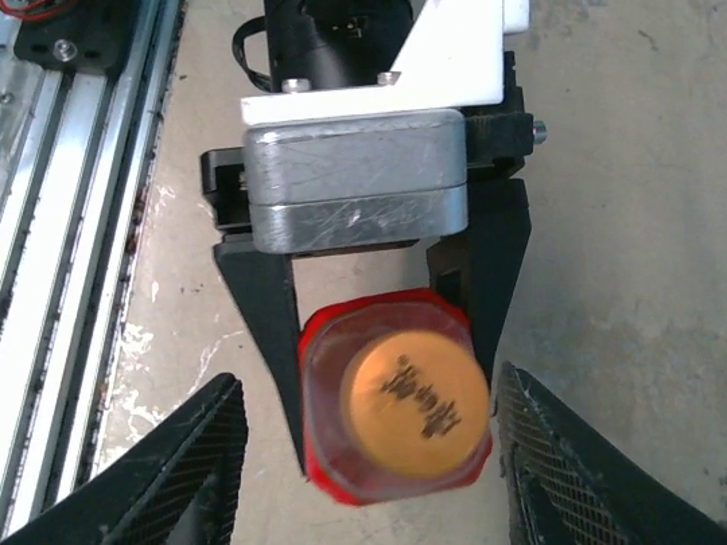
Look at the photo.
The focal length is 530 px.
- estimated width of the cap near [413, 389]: 2.8cm
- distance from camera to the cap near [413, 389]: 10.2cm
